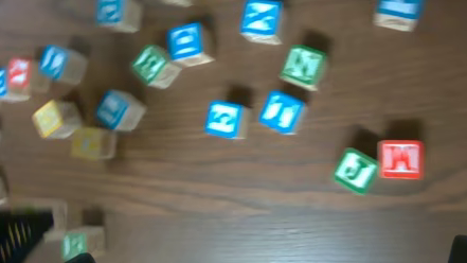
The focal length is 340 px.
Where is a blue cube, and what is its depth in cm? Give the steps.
Position in the image: (284, 108)
Edge pixels: (264, 104), (299, 121)
Size in the image = √((299 − 264)² + (121 − 104)²) = 39 px
Physical size ≈ 3.5 cm
Depth = focal length × physical size / size in the image = 340 × 3.5 / 39 = 30.5 cm
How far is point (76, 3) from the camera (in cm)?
39.3
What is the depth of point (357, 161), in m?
0.283
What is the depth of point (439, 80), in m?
0.293
